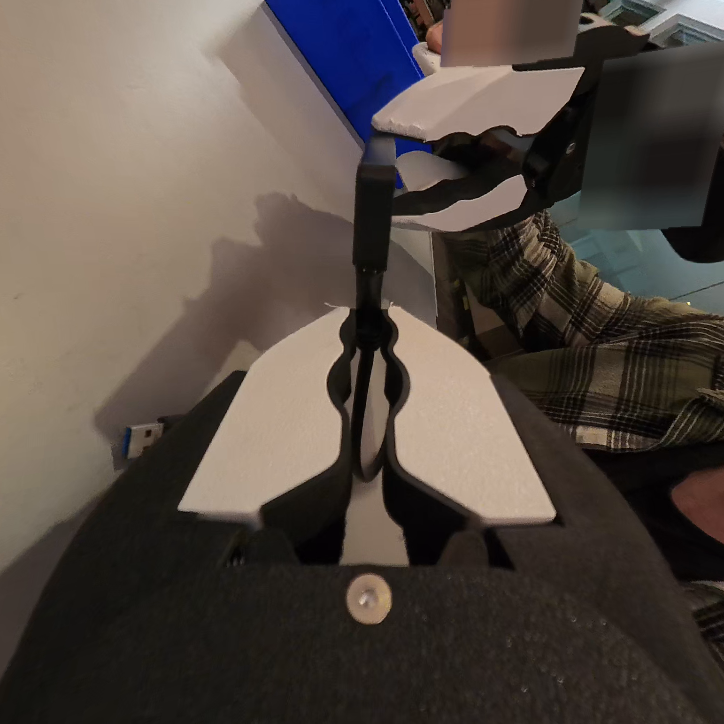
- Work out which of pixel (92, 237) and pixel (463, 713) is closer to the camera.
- Pixel (463, 713) is nearer.
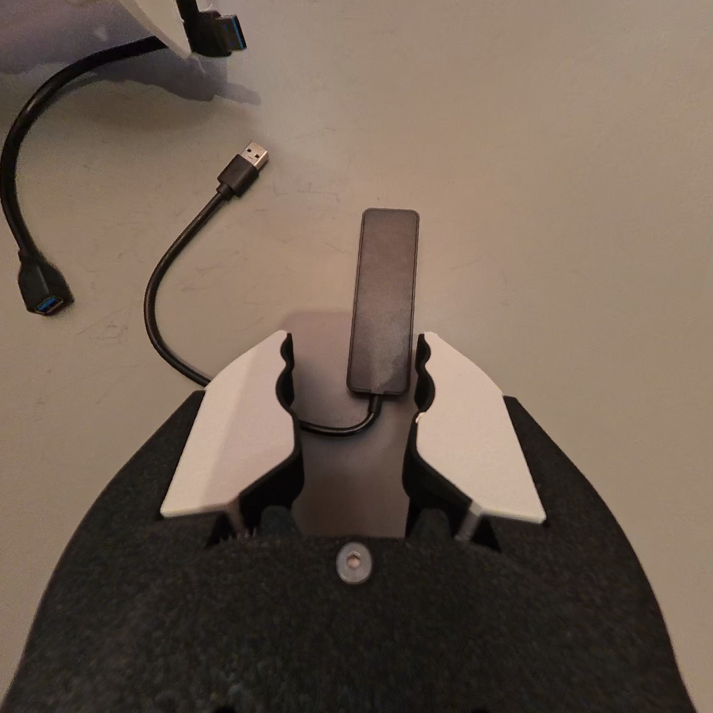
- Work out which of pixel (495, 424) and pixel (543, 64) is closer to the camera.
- Pixel (495, 424) is nearer.
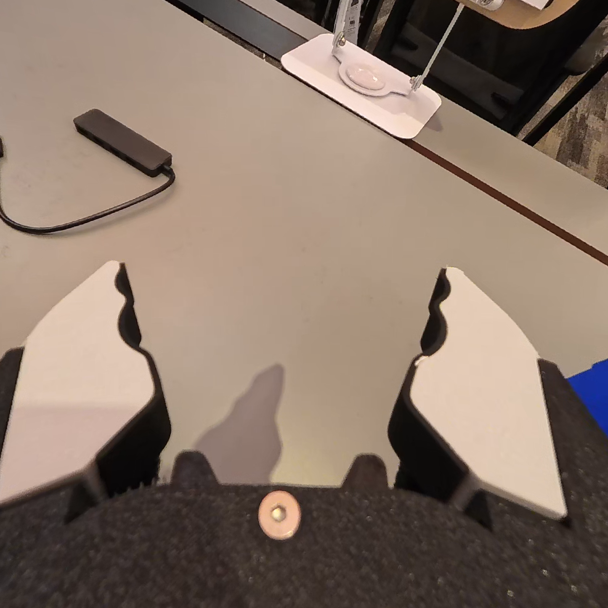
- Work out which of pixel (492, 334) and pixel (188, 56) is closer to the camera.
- Pixel (492, 334) is nearer.
